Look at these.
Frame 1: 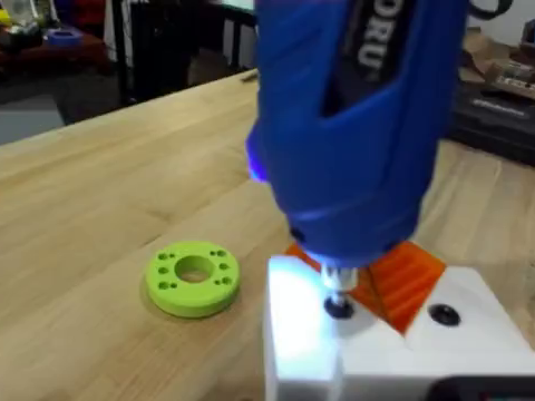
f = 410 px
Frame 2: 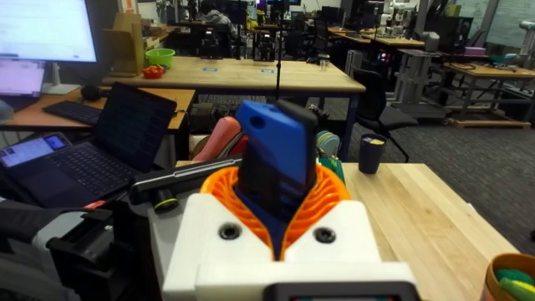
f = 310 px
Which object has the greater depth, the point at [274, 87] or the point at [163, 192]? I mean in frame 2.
the point at [274, 87]
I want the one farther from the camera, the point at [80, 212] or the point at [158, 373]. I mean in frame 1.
the point at [80, 212]
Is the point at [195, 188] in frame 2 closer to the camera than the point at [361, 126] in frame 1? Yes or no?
no
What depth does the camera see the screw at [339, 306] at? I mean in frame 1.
approximately 10.2 centimetres
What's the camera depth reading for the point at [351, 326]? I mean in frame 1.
approximately 9.6 centimetres
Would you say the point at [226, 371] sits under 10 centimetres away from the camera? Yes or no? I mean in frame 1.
no
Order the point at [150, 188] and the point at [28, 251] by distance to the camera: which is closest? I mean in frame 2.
the point at [150, 188]
